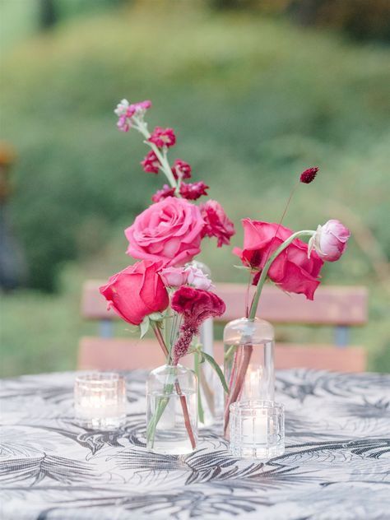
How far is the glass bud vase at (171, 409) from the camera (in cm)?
189.5
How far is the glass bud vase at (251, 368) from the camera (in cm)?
195.5
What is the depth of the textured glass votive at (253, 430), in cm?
187.3
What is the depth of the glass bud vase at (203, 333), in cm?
207.1
